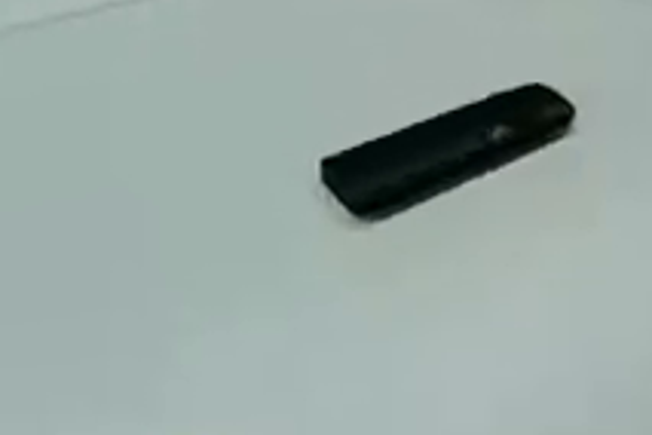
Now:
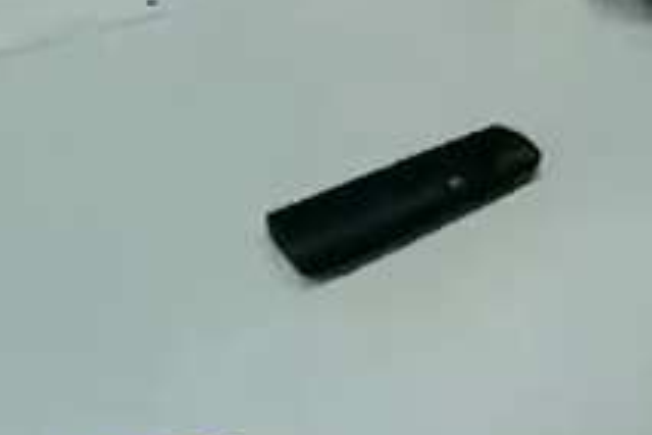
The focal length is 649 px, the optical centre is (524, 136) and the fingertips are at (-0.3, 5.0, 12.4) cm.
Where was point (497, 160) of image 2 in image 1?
[533, 115]
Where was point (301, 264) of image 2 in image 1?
[351, 205]
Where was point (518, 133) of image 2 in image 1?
[554, 91]
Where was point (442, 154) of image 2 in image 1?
[482, 109]
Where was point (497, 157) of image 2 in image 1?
[533, 112]
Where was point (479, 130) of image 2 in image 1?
[516, 87]
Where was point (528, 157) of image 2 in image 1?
[562, 113]
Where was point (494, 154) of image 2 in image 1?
[531, 110]
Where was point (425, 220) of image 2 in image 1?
[468, 166]
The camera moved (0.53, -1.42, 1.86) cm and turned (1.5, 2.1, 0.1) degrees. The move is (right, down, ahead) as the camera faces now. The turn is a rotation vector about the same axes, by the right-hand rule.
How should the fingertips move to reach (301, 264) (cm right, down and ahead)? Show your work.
Match in image 1: (351, 205)
Lens distortion: too large to triangulate
Depth ≈ 25.8 cm
Right of the camera ≈ -9.4 cm
Down from the camera ≈ 5.4 cm
Offset = (right, down, depth) − fingertips = (-9.4, 5.4, 25.8) − (-0.3, 5.0, 12.4) = (-9.1, 0.4, 13.4) cm
Would the fingertips close on that exact spot? no
